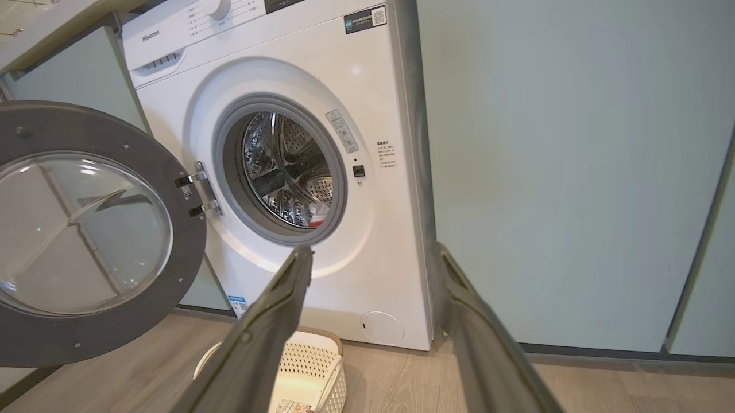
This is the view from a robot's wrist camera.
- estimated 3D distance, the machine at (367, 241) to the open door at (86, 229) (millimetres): 526
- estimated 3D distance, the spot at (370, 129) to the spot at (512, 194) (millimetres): 266
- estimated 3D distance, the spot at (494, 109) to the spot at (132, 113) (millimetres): 783
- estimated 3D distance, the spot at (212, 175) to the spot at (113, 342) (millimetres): 387
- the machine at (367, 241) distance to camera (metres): 0.584
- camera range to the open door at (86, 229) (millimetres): 488
